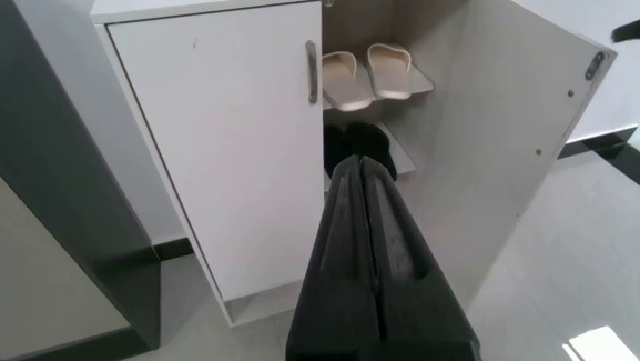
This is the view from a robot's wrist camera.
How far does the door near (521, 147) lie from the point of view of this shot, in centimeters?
The door near (521, 147) sits about 51.7 cm away.

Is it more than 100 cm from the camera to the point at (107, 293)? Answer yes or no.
No.

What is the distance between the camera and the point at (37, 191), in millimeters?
The point at (37, 191) sits about 539 mm away.

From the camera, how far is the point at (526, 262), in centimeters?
The point at (526, 262) sits about 104.7 cm away.

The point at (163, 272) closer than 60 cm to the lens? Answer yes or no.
No.

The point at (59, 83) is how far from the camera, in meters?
Looks like 0.679 m.

